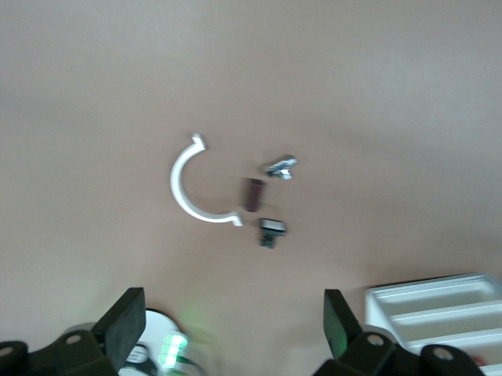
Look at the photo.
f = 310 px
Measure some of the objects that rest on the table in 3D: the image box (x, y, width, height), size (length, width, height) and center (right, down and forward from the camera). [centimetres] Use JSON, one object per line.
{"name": "dark brown cylinder", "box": [245, 179, 20, 33], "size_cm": [6.1, 2.9, 2.3], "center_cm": [0.7, 1.3, 60.7]}

